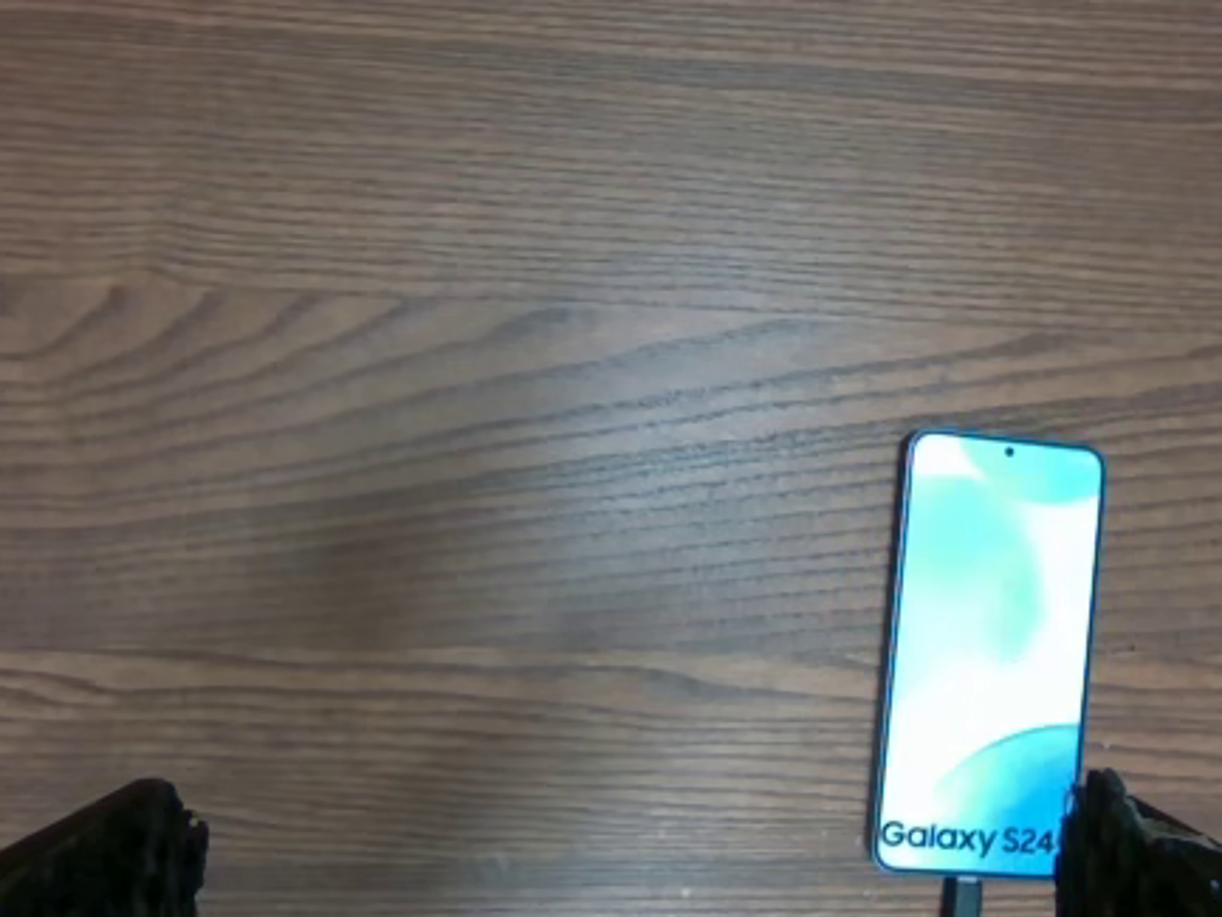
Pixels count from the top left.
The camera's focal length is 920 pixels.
Operator: Tell me how long the phone is, end to end. I need it in centimetres.
Robot: 15.8
Operator: how wide the phone is (centimetres)?
Robot: 7.4
